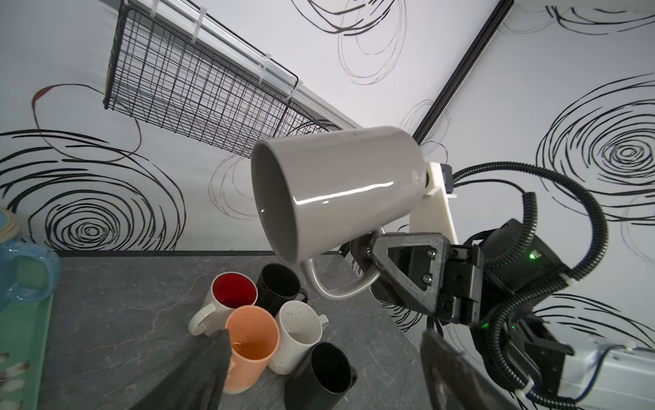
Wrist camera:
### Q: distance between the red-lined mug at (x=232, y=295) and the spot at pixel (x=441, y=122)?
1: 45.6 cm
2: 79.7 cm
2

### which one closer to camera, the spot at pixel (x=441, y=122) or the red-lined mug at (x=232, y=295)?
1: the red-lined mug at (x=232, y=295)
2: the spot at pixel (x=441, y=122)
1

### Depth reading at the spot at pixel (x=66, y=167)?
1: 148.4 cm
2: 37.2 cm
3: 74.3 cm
2

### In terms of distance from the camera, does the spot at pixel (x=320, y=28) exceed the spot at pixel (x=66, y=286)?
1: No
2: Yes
2

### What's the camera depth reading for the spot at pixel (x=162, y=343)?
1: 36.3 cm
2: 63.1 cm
1

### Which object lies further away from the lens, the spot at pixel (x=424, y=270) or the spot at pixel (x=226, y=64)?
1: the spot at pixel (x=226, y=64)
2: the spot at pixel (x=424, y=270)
1

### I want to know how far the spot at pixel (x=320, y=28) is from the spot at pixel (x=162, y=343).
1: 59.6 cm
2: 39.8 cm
1

